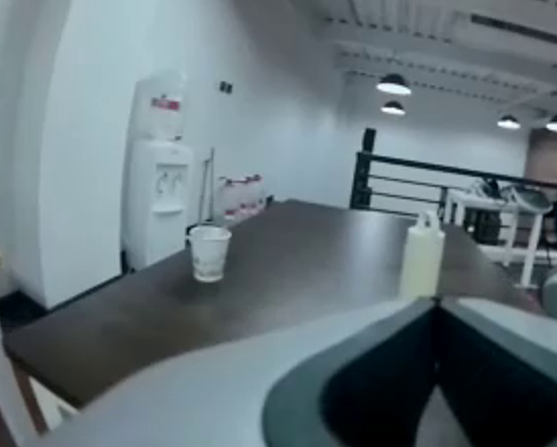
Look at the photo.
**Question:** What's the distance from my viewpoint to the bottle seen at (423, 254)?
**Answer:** around 1.4 ft

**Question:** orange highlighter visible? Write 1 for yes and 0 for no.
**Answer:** 0

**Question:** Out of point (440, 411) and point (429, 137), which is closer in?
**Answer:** point (440, 411)

